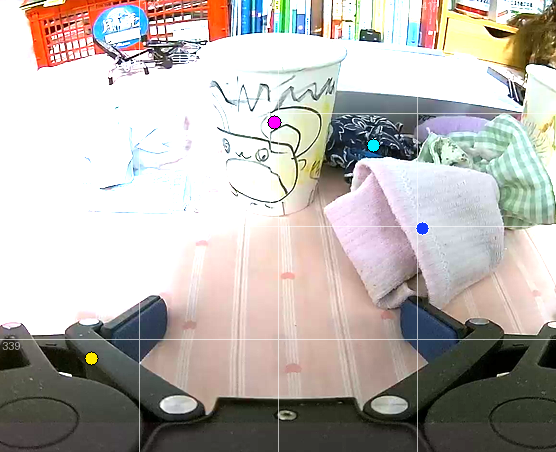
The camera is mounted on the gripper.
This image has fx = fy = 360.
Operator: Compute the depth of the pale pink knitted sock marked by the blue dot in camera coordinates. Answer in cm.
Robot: 14.6
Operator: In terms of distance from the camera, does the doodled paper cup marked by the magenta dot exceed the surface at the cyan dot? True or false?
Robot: False
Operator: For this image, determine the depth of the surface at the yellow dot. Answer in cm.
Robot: 7.4
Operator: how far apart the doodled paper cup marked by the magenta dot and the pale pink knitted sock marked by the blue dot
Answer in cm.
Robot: 8.2
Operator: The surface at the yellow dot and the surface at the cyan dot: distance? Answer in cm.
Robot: 18.3
